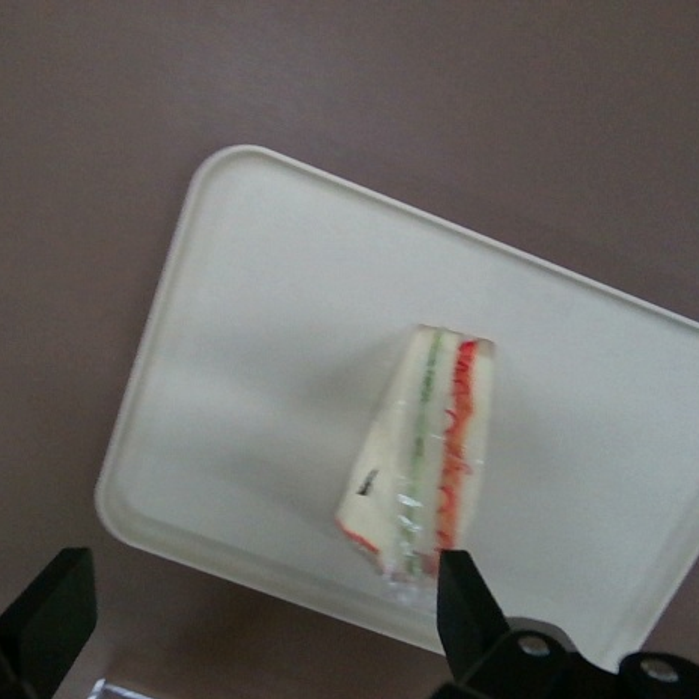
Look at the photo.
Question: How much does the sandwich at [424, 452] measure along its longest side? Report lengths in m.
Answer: 0.145

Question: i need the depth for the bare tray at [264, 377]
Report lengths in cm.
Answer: 36.5

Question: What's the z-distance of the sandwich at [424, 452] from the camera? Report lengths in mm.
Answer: 316

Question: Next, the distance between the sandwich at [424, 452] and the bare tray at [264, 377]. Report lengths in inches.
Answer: 4.3

